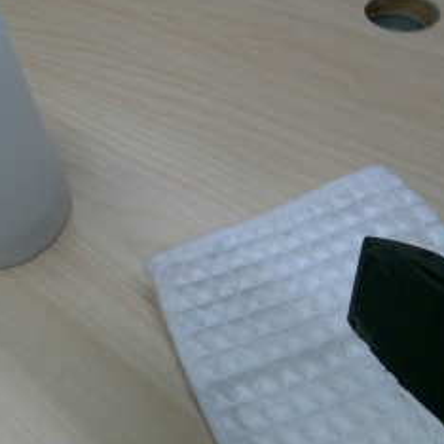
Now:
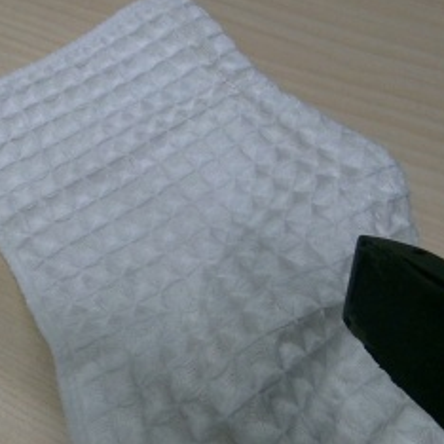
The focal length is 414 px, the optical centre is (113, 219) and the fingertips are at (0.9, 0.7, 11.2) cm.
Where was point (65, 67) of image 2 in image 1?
[271, 230]
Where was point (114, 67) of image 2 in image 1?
[321, 239]
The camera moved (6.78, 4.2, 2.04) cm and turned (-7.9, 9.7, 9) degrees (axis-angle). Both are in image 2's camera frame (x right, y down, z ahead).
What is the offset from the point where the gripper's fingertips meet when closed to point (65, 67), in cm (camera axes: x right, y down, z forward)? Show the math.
Same point in image 1: (271, 230)
Lens distortion: small
With the camera's turn undone = (271, 230) rotated by (7.9, -9.7, -9) degrees = (192, 155)
Shift in x = 192 − 65 = 127 px
Pixels from centre = 192 − 113 = 79 px
Depth = (focal length × move right − pixels from centre × move ahead) / shift = (414 × 6.78 − 79 × 2.04) / 127 = (2806.92 − 161.16) / 127 = 2645.76 / 127 = 20.8 cm
Right of the camera = (x − centre x) × depth / focal length = (65 − 113) × 20.8 / 414 = -2.4 cm
Down from the camera = (y − centre y) × depth / focal length = (67 − 219) × 20.8 / 414 = -7.6 cm
From the fingertips = (right, down, depth) − fingertips = (-2.4, -7.6, 20.8) − (0.9, 0.7, 11.2) = (-3.3, -8.3, 9.6) cm
Would the fingertips close on that exact spot? no
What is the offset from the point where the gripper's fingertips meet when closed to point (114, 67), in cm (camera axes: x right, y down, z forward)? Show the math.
Same point in image 1: (321, 239)
Lens distortion: small
With the camera's turn undone = (321, 239) rotated by (7.9, -9.7, -9) degrees = (237, 157)
Shift in x = 237 − 114 = 123 px
Pixels from centre = 237 − 113 = 124 px
Depth = (focal length × move right − pixels from centre × move ahead) / shift = (414 × 6.78 − 124 × 2.04) / 123 = (2806.92 − 252.96) / 123 = 2553.96 / 123 = 20.8 cm
Right of the camera = (x − centre x) × depth / focal length = (114 − 113) × 20.8 / 414 = 0.1 cm
Down from the camera = (y − centre y) × depth / focal length = (67 − 219) × 20.8 / 414 = -7.6 cm
From the fingertips = (right, down, depth) − fingertips = (0.1, -7.6, 20.8) − (0.9, 0.7, 11.2) = (-0.8, -8.3, 9.6) cm
Would the fingertips close on that exact spot? no
